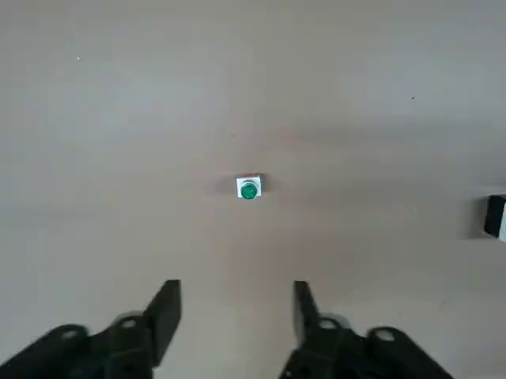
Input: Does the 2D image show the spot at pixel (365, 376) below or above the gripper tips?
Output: Below.
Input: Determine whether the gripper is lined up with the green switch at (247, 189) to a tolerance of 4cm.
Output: Yep.
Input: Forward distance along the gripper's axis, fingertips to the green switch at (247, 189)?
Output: Approx. 31.0cm.
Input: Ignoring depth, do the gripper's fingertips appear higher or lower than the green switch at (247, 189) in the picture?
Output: Lower.
